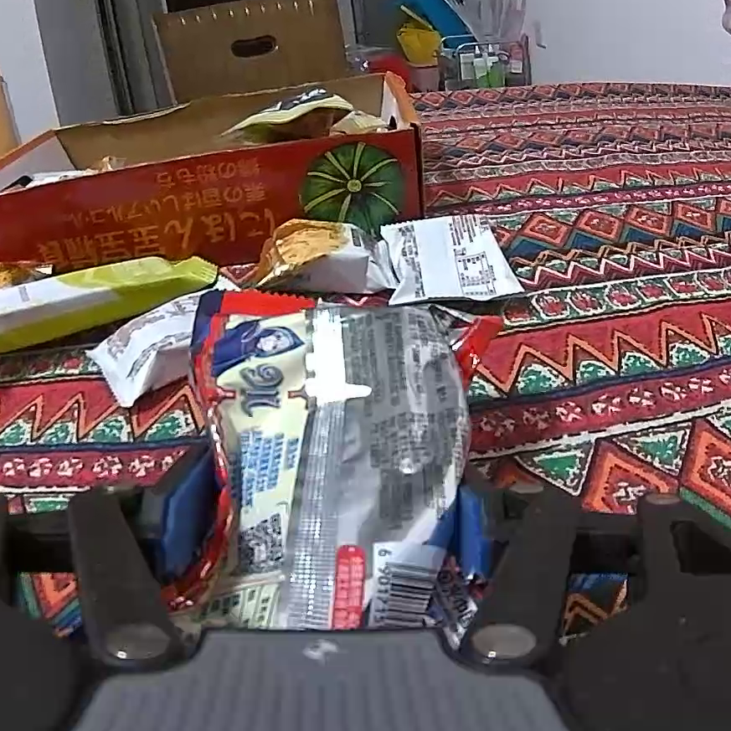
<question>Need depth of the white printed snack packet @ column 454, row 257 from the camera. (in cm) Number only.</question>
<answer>30.2</answer>
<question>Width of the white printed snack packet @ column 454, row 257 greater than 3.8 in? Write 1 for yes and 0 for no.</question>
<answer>0</answer>
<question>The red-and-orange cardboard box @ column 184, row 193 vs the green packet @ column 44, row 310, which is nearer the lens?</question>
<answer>green packet</answer>
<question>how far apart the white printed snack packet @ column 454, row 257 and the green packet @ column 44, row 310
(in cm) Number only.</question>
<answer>20.4</answer>
